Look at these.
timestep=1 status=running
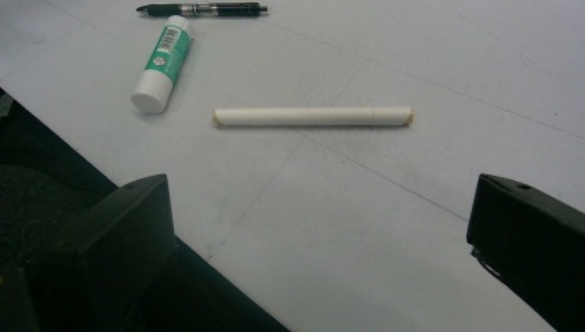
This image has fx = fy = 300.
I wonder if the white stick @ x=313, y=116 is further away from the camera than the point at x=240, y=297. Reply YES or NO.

YES

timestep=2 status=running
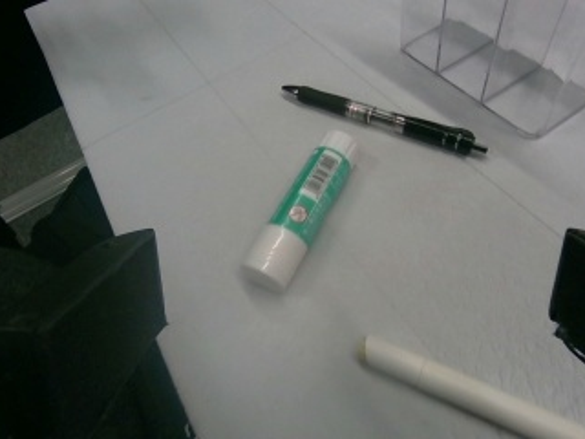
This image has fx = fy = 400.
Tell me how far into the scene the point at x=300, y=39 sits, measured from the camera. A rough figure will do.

It's about 33 cm away.

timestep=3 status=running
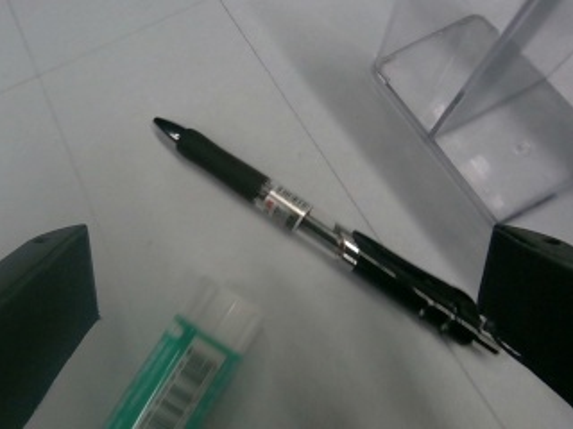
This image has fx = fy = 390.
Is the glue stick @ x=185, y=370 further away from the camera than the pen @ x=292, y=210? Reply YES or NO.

NO

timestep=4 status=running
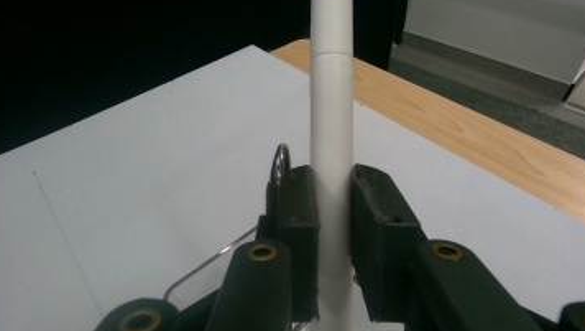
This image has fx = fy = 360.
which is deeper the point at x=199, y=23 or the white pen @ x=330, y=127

The more distant is the point at x=199, y=23.

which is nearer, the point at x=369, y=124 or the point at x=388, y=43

I'd say the point at x=369, y=124.

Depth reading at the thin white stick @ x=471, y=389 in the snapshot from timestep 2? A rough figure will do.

That's 16 cm.

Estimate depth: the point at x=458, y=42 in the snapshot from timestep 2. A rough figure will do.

24 cm, roughly.

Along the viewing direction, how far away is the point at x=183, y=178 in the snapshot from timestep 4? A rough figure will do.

Approximately 32 cm.

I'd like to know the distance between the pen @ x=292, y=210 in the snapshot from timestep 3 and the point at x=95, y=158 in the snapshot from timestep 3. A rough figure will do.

About 9 cm, straight-line.

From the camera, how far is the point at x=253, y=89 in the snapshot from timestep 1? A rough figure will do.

Somewhere near 25 cm.

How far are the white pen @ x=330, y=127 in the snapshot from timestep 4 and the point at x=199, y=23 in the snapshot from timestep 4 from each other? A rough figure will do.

Roughly 67 cm in a straight line.

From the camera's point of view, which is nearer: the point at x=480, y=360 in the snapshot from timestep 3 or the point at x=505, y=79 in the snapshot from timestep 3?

The nearer one is the point at x=480, y=360 in the snapshot from timestep 3.

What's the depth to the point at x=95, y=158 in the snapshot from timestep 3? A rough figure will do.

I'd estimate 16 cm.

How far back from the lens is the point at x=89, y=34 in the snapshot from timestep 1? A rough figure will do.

32 cm, roughly.

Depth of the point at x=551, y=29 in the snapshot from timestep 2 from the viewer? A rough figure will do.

It's 18 cm away.

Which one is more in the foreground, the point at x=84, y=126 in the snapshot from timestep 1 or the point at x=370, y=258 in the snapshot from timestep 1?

The point at x=370, y=258 in the snapshot from timestep 1, by the look of it.

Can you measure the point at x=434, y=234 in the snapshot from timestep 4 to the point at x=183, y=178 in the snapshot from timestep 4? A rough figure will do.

About 22 cm.

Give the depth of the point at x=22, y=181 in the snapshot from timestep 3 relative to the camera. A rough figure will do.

About 15 cm.

